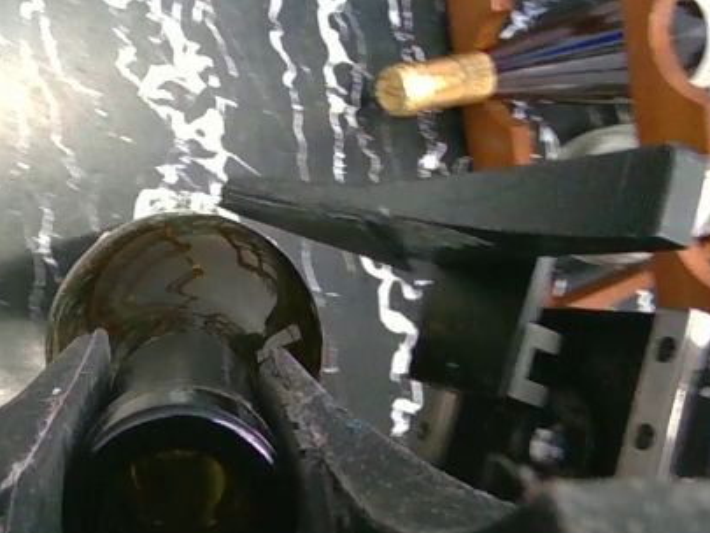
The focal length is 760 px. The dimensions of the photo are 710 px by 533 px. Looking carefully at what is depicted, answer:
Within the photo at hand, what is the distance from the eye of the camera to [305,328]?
19.6 centimetres

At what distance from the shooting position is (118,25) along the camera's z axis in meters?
0.358

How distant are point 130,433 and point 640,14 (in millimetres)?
390

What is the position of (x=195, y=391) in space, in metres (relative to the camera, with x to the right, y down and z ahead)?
(-0.022, 0.018, 0.104)

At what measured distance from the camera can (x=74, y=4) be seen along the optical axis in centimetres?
34.2

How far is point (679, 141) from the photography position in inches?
16.33

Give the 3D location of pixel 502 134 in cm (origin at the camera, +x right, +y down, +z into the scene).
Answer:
(8.6, -8.1, 49.1)

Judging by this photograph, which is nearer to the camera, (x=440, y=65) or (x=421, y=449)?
(x=421, y=449)

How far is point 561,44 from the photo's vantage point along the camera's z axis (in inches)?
18.98

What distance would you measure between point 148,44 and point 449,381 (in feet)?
0.778

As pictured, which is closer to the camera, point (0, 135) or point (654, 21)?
point (0, 135)

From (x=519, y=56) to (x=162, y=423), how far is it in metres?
0.419

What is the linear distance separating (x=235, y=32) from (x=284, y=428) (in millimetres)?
333

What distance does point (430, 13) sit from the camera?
1.618 ft

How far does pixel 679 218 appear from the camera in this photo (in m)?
0.175

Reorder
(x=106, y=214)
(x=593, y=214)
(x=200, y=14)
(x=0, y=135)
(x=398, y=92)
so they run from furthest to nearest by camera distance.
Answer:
(x=398, y=92)
(x=200, y=14)
(x=106, y=214)
(x=0, y=135)
(x=593, y=214)

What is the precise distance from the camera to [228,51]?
1.312 ft

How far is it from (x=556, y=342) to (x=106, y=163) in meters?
0.234

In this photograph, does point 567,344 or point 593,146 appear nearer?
point 567,344

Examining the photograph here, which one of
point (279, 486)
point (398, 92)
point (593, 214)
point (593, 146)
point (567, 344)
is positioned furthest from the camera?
point (593, 146)

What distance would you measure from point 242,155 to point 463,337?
0.213 meters

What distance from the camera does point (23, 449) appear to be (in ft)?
0.267

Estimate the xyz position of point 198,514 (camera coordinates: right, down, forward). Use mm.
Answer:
(-21, 34, 101)
